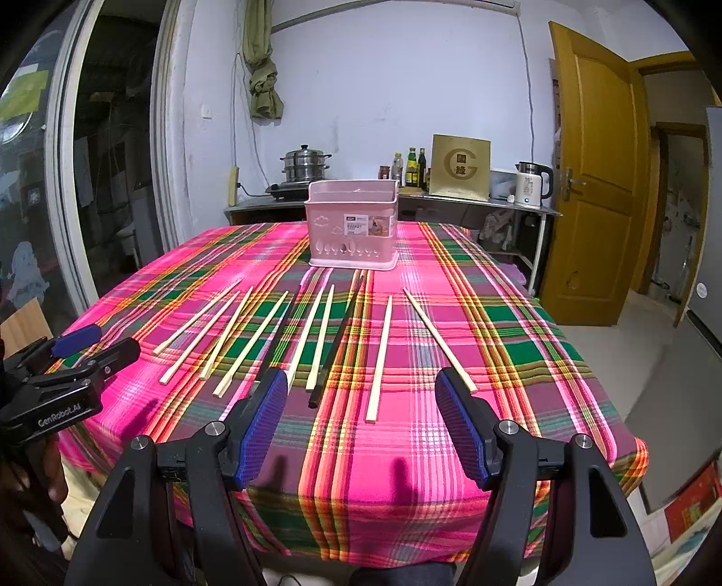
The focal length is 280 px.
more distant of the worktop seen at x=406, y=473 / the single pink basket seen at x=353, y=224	the single pink basket
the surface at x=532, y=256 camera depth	54.0 inches
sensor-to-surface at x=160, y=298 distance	14.7 inches
